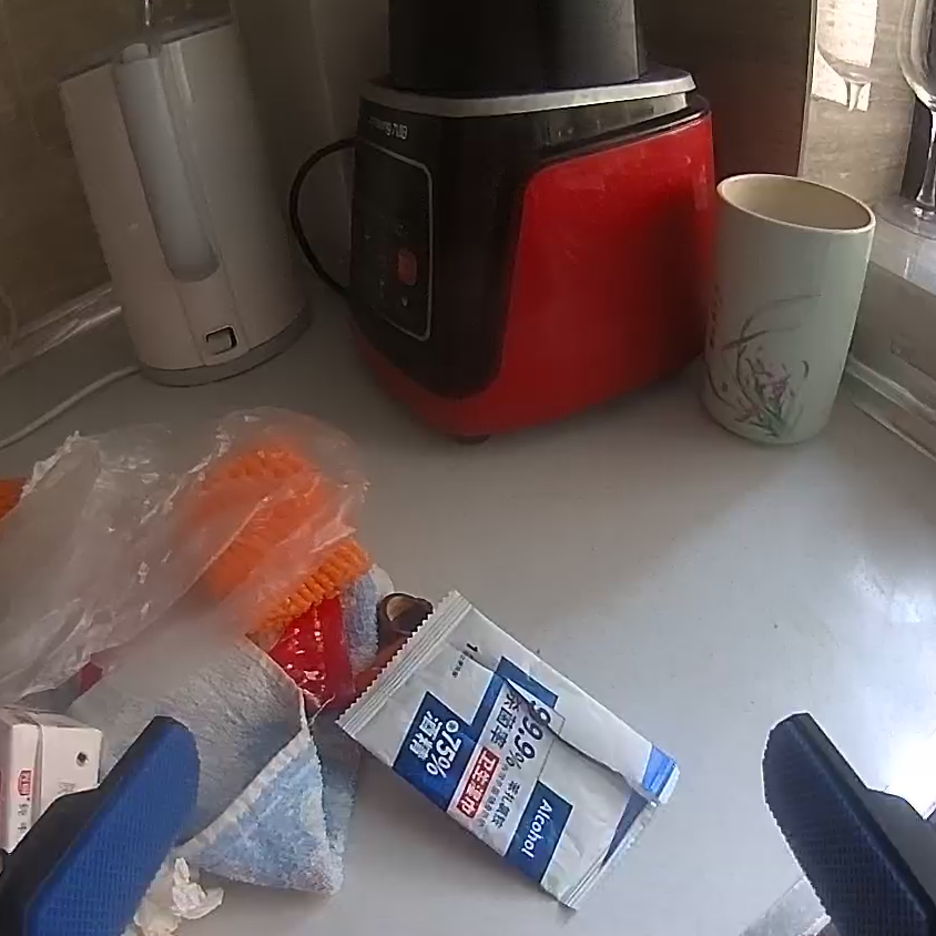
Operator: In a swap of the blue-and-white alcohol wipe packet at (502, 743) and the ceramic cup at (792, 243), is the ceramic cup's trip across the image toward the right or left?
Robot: left
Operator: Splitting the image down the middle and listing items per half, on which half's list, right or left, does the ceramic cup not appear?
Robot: left
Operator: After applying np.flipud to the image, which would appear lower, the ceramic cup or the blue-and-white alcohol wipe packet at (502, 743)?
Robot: the ceramic cup
